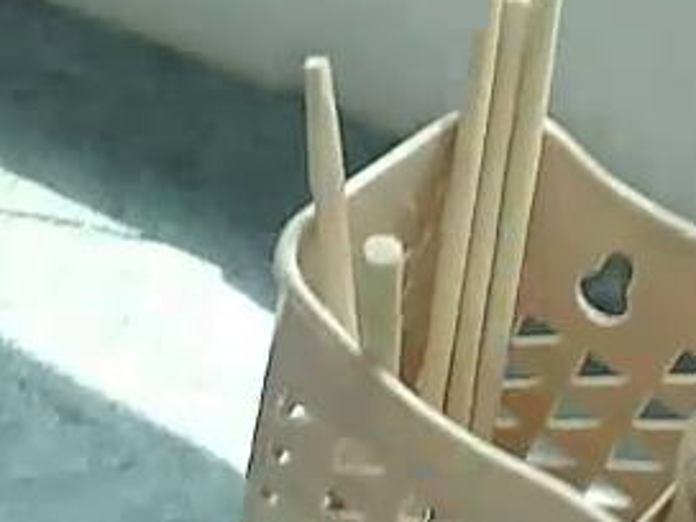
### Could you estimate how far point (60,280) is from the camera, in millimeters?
Its depth is about 394 millimeters.

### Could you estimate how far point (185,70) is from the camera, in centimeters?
Maybe 50 centimeters.

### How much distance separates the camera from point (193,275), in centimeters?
41 centimeters.

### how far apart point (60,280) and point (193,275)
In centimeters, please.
I get 5 centimeters.

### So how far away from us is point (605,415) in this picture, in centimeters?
About 25 centimeters from the camera.

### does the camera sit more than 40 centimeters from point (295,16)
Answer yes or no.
yes

